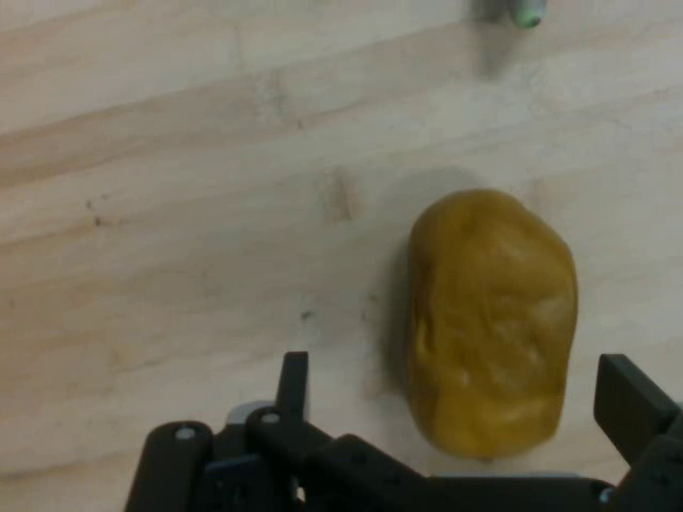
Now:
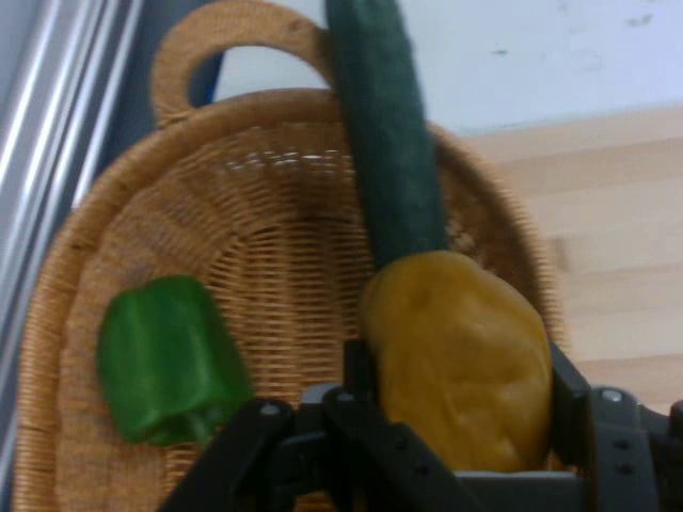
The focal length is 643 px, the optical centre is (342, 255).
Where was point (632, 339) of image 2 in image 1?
[24, 113]
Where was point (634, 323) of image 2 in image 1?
[26, 94]
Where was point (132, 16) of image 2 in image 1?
out of view
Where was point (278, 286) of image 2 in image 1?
out of view
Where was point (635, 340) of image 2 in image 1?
[27, 114]
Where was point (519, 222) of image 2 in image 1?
out of view
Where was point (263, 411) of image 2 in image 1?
on the gripper
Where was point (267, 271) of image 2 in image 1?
out of view
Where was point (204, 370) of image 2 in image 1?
out of view
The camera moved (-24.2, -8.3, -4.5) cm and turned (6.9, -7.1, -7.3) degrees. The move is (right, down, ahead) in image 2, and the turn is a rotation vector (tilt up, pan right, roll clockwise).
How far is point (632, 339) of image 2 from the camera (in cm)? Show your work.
In image 1: (24, 113)
Lens distortion: small
Corrected for the turn = (24, 113) rotated by (-6.9, 7.1, 7.3) degrees = (137, 166)
Shift in x = 137 - 632 = -495 px
Pixels from centre = 137 - 342 = -205 px
Depth = (focal length × move right - pixels from centre × move ahead) / shift = (643 × (-24.2) - (-205) × (-4.5)) / (-495) = (-15560.6 - 922.5) / (-495) = -16483.1 / (-495) = 33.3 cm
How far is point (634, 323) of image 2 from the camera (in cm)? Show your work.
In image 1: (26, 94)
Lens distortion: small
Corrected for the turn = (26, 94) rotated by (-6.9, 7.1, 7.3) degrees = (142, 149)
Shift in x = 142 - 634 = -492 px
Pixels from centre = 142 - 342 = -200 px
Depth = (focal length × move right - pixels from centre × move ahead) / shift = (643 × (-24.2) - (-200) × (-4.5)) / (-492) = (-15560.6 - 900) / (-492) = -16460.6 / (-492) = 33.5 cm
